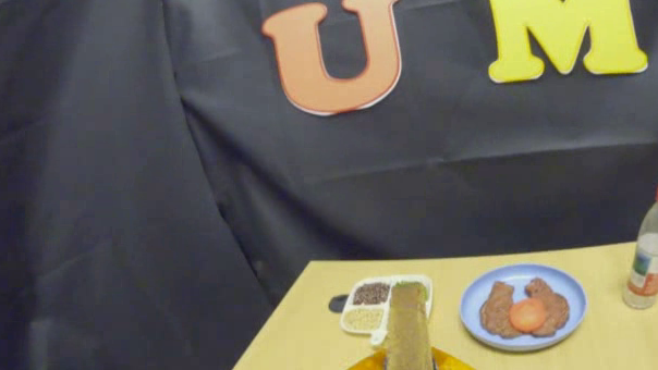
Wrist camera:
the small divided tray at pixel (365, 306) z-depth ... 59.5 centimetres
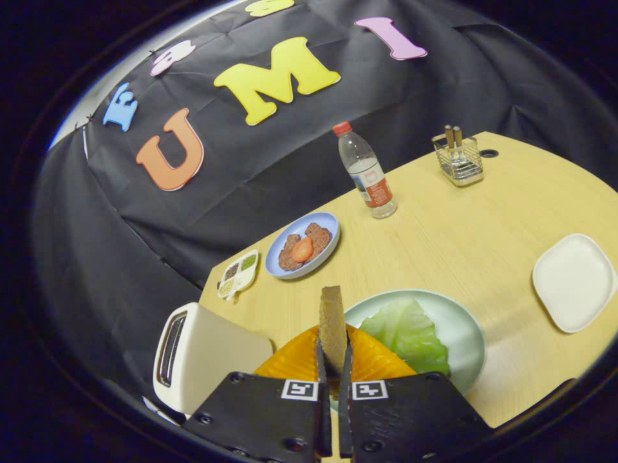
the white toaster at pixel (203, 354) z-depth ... 18.4 centimetres
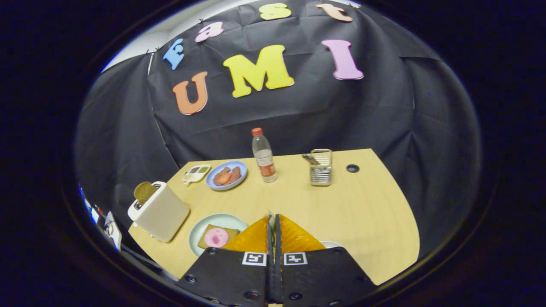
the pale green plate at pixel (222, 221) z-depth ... 35.9 centimetres
